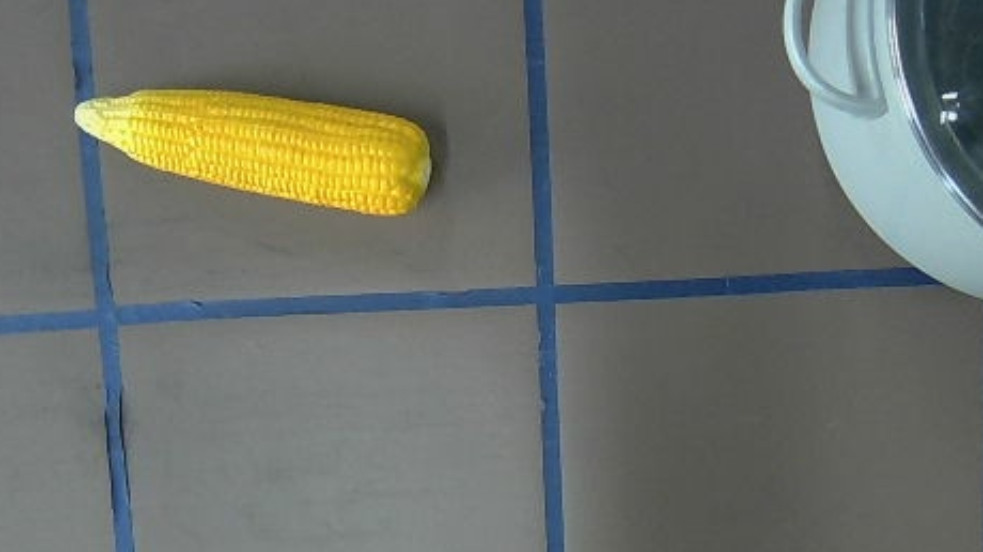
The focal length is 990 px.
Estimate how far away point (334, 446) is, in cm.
54.4
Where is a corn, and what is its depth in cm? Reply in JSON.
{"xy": [330, 155], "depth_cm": 48.2}
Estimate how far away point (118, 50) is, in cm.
52.4
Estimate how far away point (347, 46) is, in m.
0.521
